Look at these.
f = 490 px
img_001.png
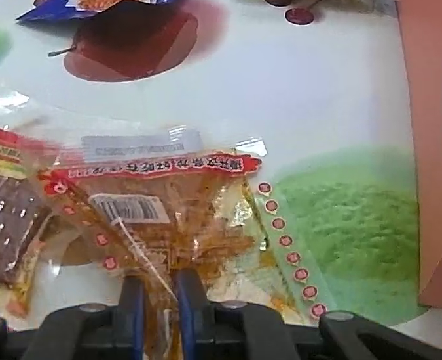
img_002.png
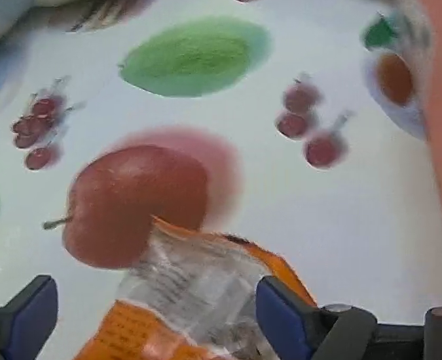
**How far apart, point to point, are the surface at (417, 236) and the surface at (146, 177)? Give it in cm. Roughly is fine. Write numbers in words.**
fifteen centimetres

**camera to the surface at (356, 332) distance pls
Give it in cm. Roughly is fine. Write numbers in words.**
nine centimetres

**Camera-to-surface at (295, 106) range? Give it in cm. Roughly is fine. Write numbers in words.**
thirty centimetres

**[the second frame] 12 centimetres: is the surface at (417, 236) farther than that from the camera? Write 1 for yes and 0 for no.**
1

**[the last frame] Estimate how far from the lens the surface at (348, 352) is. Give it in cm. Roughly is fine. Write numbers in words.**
eight centimetres

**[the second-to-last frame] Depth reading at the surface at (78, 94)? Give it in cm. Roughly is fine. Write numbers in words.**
twenty-six centimetres

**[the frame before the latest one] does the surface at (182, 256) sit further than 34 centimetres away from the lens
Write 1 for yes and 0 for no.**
0

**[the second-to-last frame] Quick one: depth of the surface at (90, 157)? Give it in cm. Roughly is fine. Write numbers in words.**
seventeen centimetres

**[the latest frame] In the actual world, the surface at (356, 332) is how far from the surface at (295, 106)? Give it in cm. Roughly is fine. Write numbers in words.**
twenty-two centimetres

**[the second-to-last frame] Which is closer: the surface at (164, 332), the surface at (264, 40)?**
the surface at (164, 332)

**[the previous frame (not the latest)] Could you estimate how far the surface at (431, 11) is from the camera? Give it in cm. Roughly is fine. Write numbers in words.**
nineteen centimetres

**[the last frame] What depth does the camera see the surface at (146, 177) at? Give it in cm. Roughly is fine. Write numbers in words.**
twenty-eight centimetres

